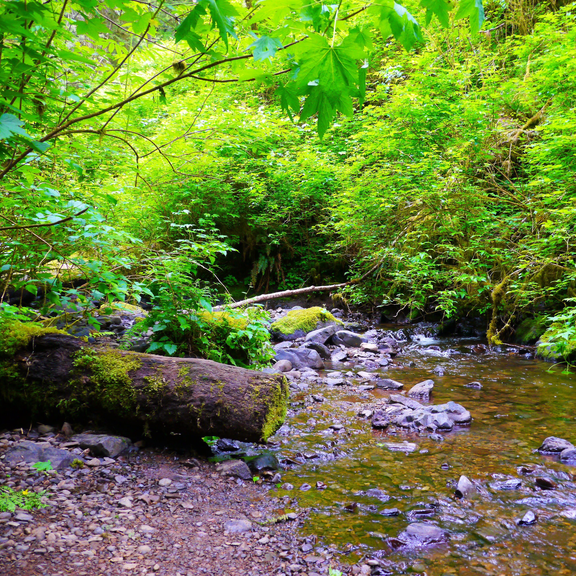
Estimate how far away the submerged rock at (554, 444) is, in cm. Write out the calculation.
Opposite edges: (538, 448), (574, 446)
Actual size ≈ 34.7 cm
Apparent size = sqrt((574 - 538)^2 + (448 - 446)^2) = 36 px
Focal length ≈ 410 px
Distance = focal length * actual size / apparent size = 410 * 34.7 / 36 = 395.2 cm
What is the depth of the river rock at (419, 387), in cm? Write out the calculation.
Opposite edges: (409, 389), (432, 389)
Actual size ≈ 31.5 cm
Apparent size = 432 - 409 = 23 px
Distance = focal length * actual size / apparent size = 410 * 31.5 / 23 = 561.5 cm
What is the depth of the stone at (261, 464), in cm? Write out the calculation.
Opposite edges: (246, 464), (278, 460)
Actual size ≈ 26.8 cm
Apparent size = sqrt((278 - 246)^2 + (464 - 460)^2) = 32 px
Distance = focal length * actual size / apparent size = 410 * 26.8 / 32 = 343.4 cm
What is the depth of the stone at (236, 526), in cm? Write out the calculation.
Opposite edges: (223, 528), (252, 525)
Actual size ≈ 18.3 cm
Apparent size = sqrt((252 - 223)^2 + (528 - 525)^2) = 29 px
Distance = focal length * actual size / apparent size = 410 * 18.3 / 29 = 258.7 cm
